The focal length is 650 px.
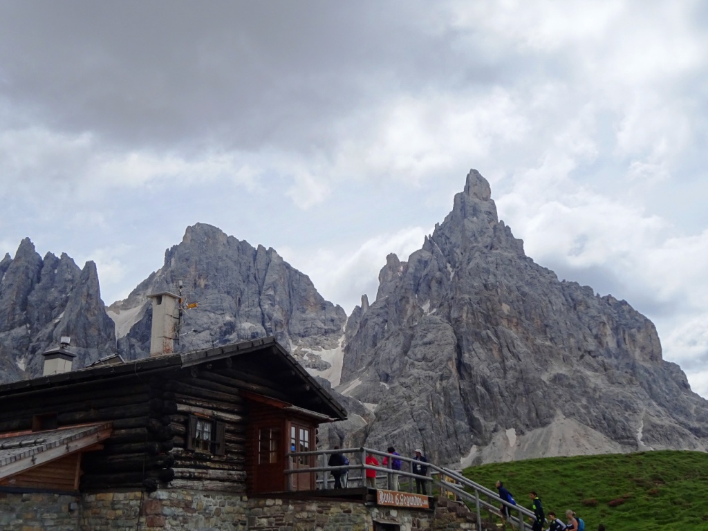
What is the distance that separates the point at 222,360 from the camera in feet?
60.5

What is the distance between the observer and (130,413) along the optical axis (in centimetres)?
1684

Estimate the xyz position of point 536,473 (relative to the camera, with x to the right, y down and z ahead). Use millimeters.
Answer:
(12130, 13834, 43031)

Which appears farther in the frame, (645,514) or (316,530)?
(645,514)

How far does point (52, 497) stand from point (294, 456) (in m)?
6.43

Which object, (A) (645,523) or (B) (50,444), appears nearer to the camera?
(B) (50,444)

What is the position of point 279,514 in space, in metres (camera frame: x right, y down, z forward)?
(-2.08, 6.97, 18.12)

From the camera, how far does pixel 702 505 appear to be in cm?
3111

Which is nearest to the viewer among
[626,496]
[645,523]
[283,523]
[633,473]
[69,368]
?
[283,523]

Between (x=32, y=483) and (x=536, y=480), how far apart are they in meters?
32.4

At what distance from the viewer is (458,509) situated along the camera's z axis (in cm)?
2086

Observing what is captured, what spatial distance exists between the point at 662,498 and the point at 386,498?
21519 millimetres

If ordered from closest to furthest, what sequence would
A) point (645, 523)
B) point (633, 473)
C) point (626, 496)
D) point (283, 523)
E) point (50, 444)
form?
1. point (50, 444)
2. point (283, 523)
3. point (645, 523)
4. point (626, 496)
5. point (633, 473)

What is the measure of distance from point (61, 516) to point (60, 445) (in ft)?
6.78

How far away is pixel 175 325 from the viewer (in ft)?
72.8

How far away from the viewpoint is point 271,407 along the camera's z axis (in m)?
19.1

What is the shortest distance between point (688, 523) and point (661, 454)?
20.5 metres

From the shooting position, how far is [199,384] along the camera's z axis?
1775 centimetres

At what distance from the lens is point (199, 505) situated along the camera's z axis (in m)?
16.9

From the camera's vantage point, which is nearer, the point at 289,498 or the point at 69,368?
the point at 289,498

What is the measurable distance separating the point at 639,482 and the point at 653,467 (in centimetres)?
496

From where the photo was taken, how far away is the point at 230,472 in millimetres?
18344

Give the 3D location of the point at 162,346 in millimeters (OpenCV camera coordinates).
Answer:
(-6443, 2728, 21703)
